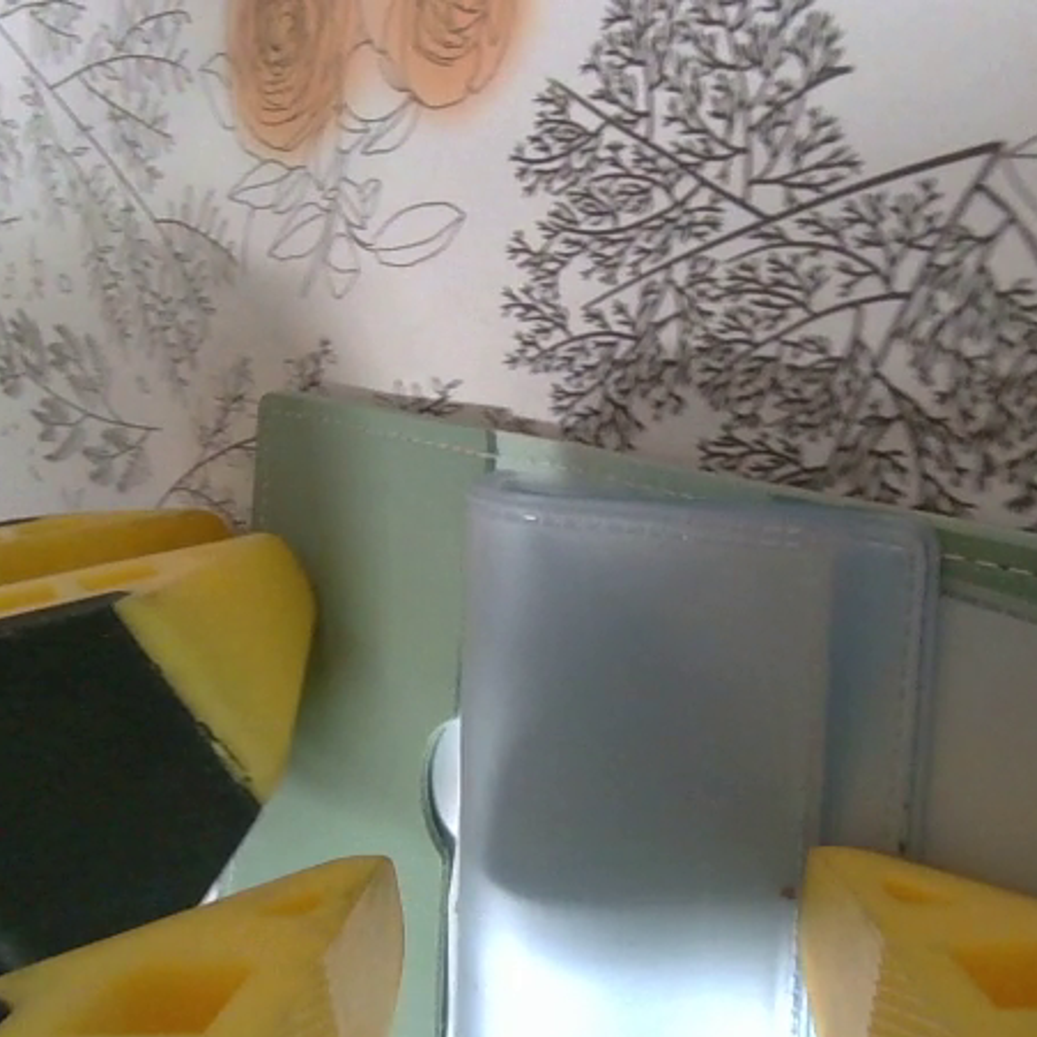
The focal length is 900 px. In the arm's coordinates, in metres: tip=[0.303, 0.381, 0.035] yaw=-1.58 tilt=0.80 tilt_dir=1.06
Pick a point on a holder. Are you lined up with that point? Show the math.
Holder: pixel (369, 598)
Where the gripper would land if lowered vertically: (652, 867)
Offset right in the image ≈ -0.062 m
Offset up in the image ≈ 0.023 m
Image right, in the arm's axes = (cos(yaw), sin(yaw)) = (cos(-1.58), sin(-1.58)) = (-0.009, -1.000)
Image up, in the arm's axes = (-sin(yaw), cos(yaw)) = (1.000, -0.009)
Move = offset right × image right + offset up × image up = -0.062 × (-0.009, -1.000) + 0.023 × (1.000, -0.009) = (0.024, 0.062) m
Goal = tip + move = (0.303, 0.381) + (0.024, 0.062) = (0.327, 0.443) m
Length of the move = √(0.024² + 0.062²) = 0.066 m
Lined up (within 0.02 m)? 0.066 ≥ 0.02, so no
